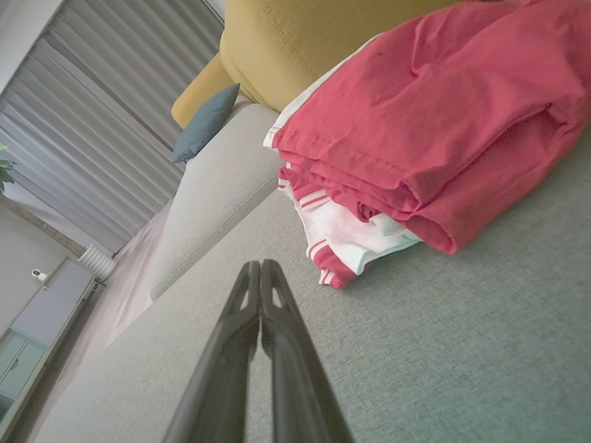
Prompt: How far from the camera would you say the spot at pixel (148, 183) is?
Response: 367.0 centimetres

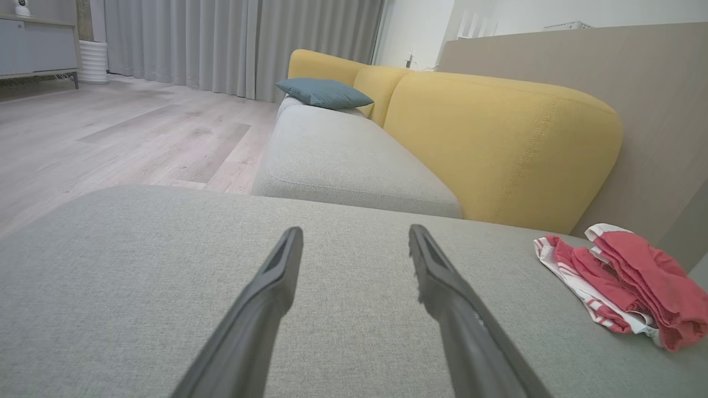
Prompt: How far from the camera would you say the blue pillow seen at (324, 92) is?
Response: 163.2 centimetres

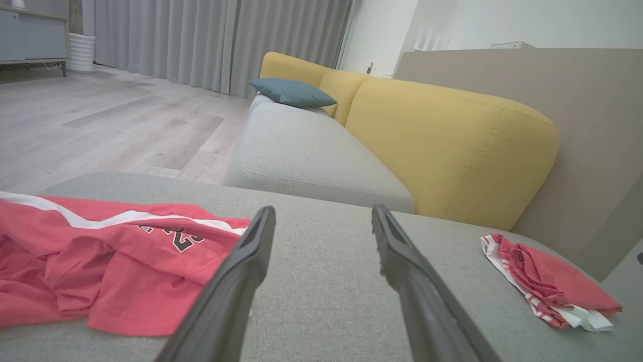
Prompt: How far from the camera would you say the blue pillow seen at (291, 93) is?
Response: 162.7 centimetres

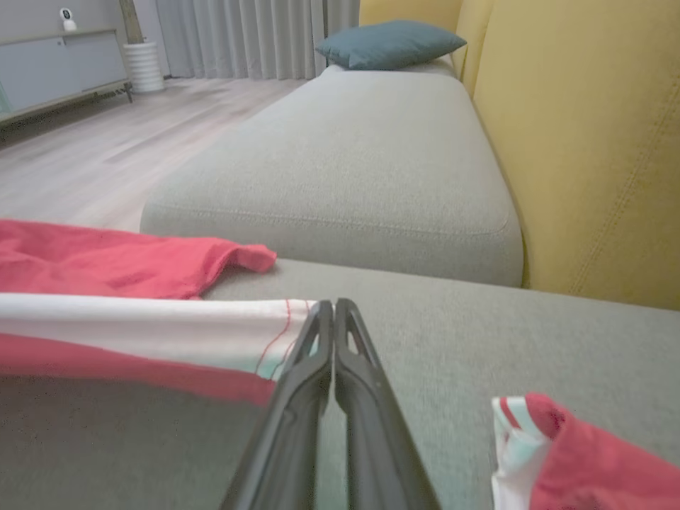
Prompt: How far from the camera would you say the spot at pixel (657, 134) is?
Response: 29.4 centimetres

